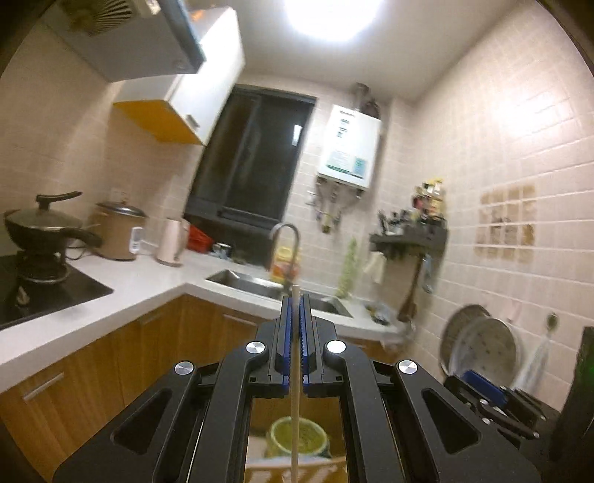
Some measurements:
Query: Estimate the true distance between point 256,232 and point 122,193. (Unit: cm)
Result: 90.9 cm
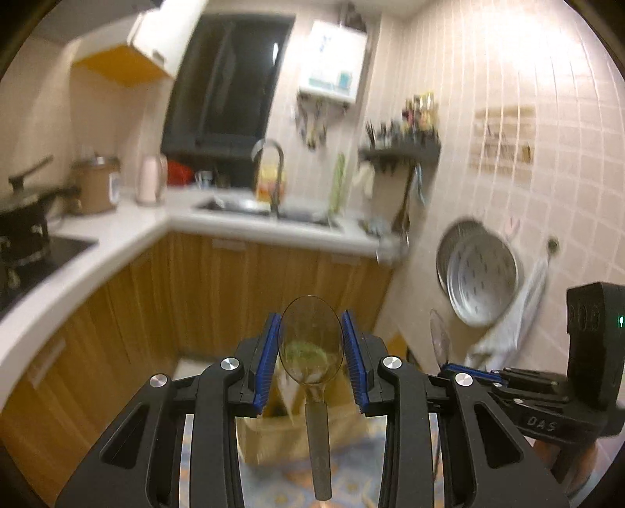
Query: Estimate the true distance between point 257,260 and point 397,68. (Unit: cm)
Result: 142.6 cm
